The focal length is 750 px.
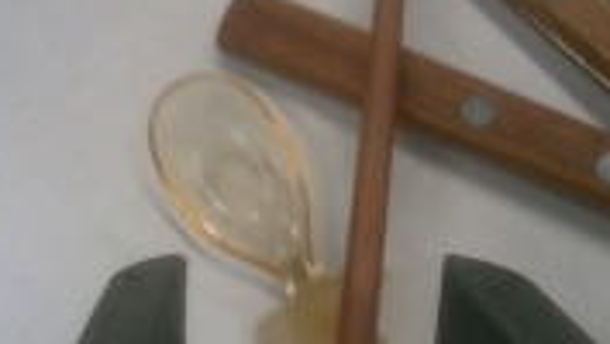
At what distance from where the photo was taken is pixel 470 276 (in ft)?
0.308

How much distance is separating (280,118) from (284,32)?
1.9 cm

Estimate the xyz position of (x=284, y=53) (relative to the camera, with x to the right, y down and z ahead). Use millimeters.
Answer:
(-5, -25, 166)

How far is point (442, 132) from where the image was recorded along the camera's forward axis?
15.4cm

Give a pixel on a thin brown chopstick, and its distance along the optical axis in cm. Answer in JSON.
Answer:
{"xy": [363, 280], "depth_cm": 13.4}

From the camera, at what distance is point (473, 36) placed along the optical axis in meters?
0.174

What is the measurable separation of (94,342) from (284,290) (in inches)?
3.06

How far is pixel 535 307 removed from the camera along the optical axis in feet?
0.281

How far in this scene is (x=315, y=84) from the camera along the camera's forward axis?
0.165 m

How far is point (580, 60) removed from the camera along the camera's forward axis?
0.159 m

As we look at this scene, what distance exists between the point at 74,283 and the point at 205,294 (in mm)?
30

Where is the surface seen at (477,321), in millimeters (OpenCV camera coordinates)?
(20, 17, 87)

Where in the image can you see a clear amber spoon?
(239, 177)

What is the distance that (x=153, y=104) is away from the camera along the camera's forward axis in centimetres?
17.7

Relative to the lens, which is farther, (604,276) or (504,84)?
(504,84)

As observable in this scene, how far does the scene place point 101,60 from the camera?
0.606 ft

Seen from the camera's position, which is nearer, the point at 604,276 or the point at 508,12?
the point at 604,276
